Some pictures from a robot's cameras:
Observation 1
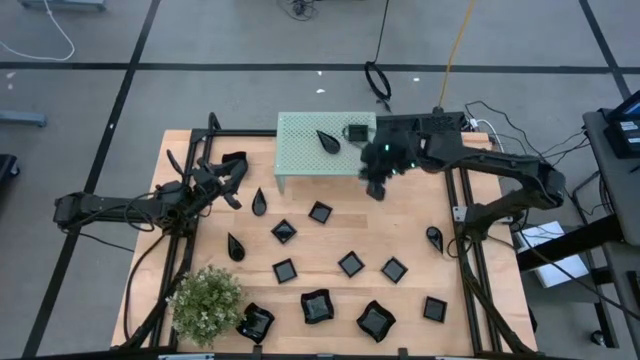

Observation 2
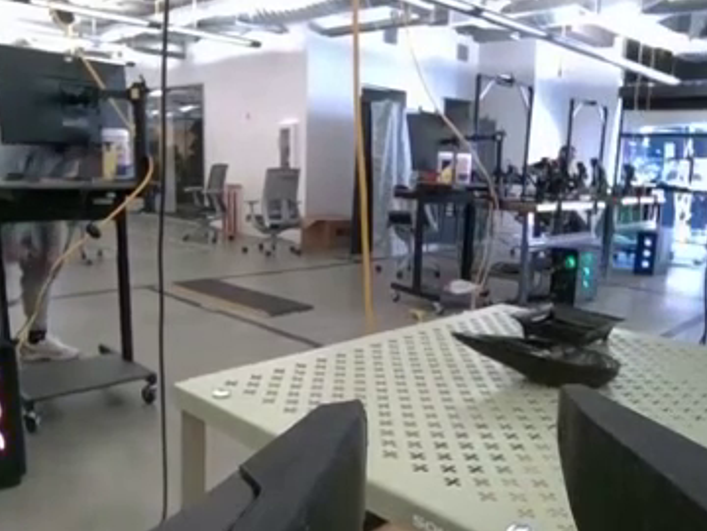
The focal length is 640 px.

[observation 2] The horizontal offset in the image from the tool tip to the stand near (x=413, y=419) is 4 mm to the left.
